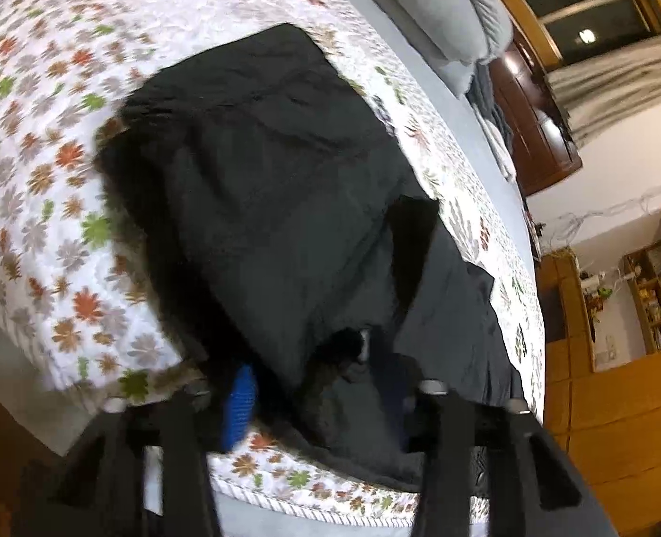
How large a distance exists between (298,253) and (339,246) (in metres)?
0.023

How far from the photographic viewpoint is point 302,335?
0.112 meters

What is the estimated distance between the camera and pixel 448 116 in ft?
2.332

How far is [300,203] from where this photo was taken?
0.398 feet

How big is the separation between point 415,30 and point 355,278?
43.12 inches

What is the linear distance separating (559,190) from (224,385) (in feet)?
8.191

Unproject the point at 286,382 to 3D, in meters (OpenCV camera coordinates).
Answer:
(-0.016, 0.043, 0.104)

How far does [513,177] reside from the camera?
1.181m

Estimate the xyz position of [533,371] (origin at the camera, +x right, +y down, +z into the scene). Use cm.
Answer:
(57.8, 29.0, 63.8)

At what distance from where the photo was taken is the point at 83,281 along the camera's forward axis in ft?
0.265

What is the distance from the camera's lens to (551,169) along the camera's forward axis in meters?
1.532

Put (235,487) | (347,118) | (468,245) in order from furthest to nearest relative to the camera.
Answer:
(468,245)
(347,118)
(235,487)

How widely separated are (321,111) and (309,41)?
6.0 centimetres

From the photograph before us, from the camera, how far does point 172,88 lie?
86 millimetres

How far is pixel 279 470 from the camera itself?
12.2 centimetres

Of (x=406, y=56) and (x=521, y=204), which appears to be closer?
(x=406, y=56)

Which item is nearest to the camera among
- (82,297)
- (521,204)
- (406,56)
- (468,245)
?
(82,297)

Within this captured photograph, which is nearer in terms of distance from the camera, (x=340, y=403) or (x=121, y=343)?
(x=121, y=343)

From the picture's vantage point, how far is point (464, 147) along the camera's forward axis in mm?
724

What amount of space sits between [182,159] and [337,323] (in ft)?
0.298

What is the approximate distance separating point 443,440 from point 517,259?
0.937 meters

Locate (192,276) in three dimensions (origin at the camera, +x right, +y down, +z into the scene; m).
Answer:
(-0.050, 0.003, 0.098)
